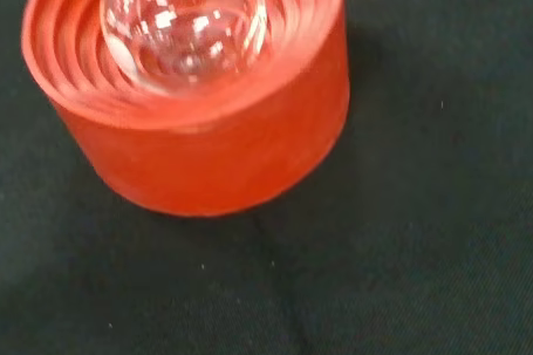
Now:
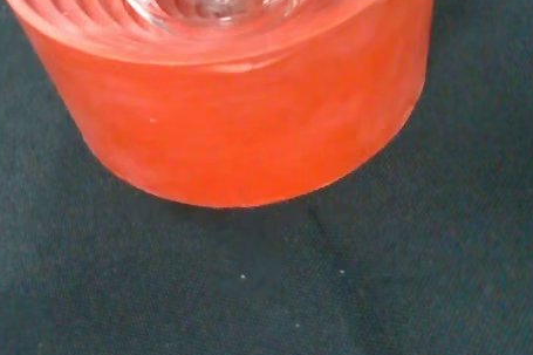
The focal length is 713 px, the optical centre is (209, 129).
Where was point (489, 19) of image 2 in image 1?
[398, 70]
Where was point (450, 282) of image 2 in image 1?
[347, 272]
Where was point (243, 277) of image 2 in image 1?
[202, 266]
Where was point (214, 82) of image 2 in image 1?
[175, 134]
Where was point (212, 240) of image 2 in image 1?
[182, 240]
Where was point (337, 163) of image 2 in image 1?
[273, 184]
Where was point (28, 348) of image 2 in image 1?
[49, 317]
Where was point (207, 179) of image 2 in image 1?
[177, 196]
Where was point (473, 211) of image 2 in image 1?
[369, 220]
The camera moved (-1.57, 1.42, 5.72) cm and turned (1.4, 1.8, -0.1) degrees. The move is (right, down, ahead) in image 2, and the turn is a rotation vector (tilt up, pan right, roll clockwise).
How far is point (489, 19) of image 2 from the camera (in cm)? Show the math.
Same point in image 1: (398, 70)
Lens distortion: small
Without the rotation = (398, 70) rotated by (-1.4, -1.8, 0.1) degrees = (374, 88)
Parallax in x = 374 - 489 = -115 px
Pixels from centre = 374 - 209 = 165 px
Depth = (focal length * move right - pixels from centre * move ahead) / parallax = (713 * (-1.57) - 165 * 5.72) / (-115) = (-1119.41 - 943.8) / (-115) = -2063.21 / (-115) = 17.9 cm
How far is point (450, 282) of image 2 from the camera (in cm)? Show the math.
Same point in image 1: (347, 272)
Lens distortion: small
Without the rotation = (347, 272) rotated by (-1.4, -1.8, 0.1) degrees = (324, 290)
Parallax in x = 324 - 450 = -126 px
Pixels from centre = 324 - 209 = 115 px
Depth = (focal length * move right - pixels from centre * move ahead) / parallax = (713 * (-1.57) - 115 * 5.72) / (-126) = (-1119.41 - 657.8) / (-126) = -1777.21 / (-126) = 14.1 cm
